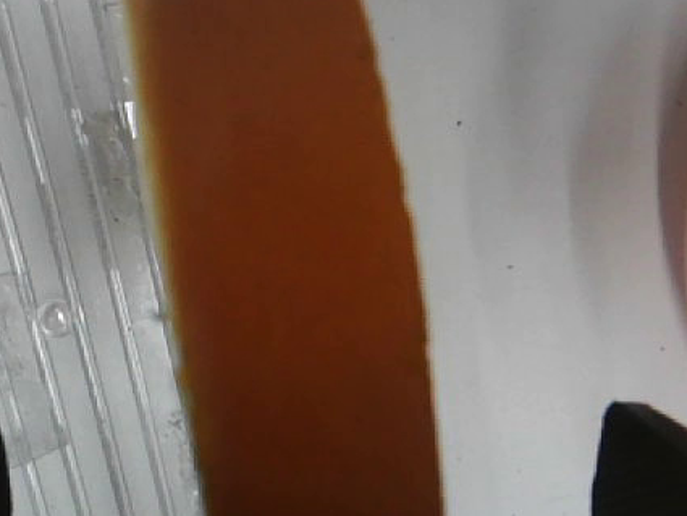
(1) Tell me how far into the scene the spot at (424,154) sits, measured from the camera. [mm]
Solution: 198
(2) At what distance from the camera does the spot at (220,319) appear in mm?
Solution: 61
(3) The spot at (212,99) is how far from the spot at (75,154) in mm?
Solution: 139
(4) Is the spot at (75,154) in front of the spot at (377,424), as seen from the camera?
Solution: no
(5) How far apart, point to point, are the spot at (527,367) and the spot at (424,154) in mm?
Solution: 64
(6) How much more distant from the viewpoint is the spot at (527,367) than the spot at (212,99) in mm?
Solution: 153
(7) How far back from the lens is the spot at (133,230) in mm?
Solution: 196
